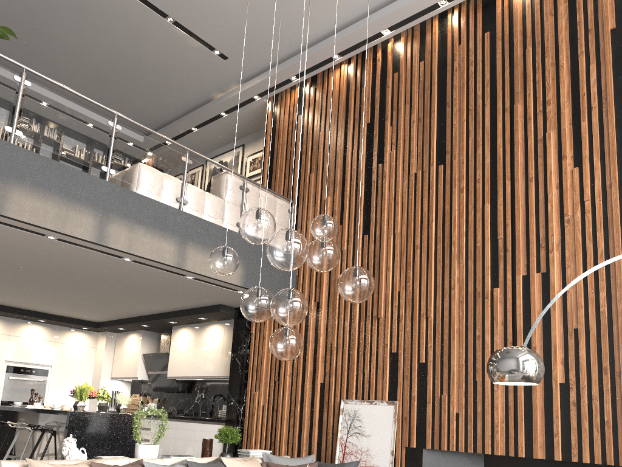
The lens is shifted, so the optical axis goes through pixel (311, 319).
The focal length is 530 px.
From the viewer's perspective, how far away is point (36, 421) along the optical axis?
7209 millimetres

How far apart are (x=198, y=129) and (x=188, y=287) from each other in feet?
12.1

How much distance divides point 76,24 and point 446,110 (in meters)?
4.77

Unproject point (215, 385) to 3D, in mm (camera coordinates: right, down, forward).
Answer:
(-1470, 998, 8168)

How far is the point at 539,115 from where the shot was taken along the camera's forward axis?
500 centimetres

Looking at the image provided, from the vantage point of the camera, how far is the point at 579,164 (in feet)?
15.4

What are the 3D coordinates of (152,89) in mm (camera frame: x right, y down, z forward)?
(-2394, -3470, 8014)

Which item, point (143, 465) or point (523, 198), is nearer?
point (143, 465)

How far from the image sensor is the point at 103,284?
20.7 ft

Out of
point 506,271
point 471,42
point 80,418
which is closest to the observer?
point 506,271

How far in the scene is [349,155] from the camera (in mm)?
6468

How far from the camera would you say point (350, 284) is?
3300 millimetres

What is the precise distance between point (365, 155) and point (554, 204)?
2.38 metres

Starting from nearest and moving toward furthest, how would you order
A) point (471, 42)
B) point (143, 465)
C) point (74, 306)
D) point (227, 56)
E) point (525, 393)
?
point (143, 465), point (525, 393), point (471, 42), point (227, 56), point (74, 306)

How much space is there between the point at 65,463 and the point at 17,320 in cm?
560

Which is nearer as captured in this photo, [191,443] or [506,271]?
[506,271]

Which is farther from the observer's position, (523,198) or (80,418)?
(80,418)

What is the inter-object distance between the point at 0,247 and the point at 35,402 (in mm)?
2559

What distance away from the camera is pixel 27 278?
625 centimetres

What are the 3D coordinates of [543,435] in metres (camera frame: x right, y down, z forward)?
(1.96, 0.97, 4.47)

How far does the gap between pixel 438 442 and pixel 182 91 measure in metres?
6.31

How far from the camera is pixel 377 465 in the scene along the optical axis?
5380 mm

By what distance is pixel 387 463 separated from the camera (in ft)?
17.4
